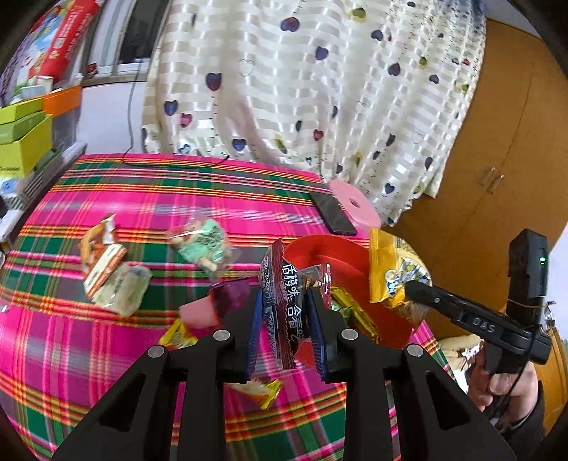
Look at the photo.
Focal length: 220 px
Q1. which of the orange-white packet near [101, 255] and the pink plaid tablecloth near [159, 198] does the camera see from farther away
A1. pink plaid tablecloth

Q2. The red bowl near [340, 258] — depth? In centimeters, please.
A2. 38.3

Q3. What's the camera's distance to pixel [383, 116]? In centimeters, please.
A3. 66.3

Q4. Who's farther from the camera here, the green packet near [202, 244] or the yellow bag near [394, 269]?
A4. green packet

